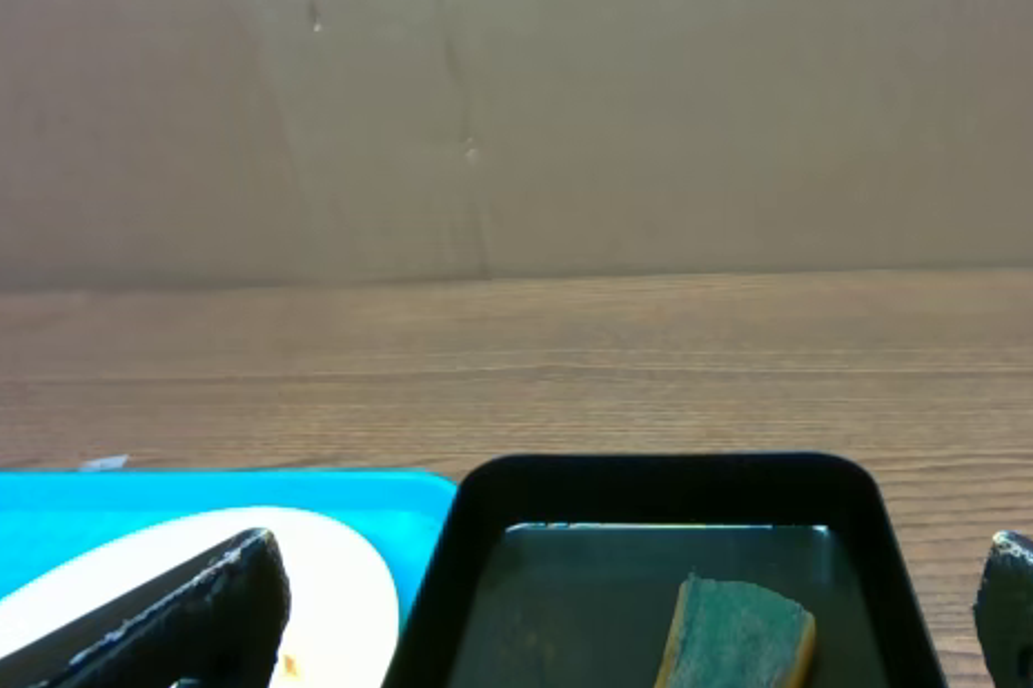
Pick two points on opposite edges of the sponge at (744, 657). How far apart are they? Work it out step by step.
Physical size ≈ 5.0 cm
Endpoints: (669, 637), (804, 673)
Apparent size = √((804 − 669)² + (673 − 637)²) = 140 px
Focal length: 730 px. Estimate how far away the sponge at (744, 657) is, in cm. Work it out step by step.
Distance = focal length × physical size / apparent size = 730 × 5.0 / 140 = 26.1 cm
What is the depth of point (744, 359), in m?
0.496
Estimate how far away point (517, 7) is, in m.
0.543
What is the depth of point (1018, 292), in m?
0.563
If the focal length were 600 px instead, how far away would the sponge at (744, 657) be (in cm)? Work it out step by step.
Distance = focal length × physical size / apparent size = 600 × 5.0 / 140 = 21.4 cm
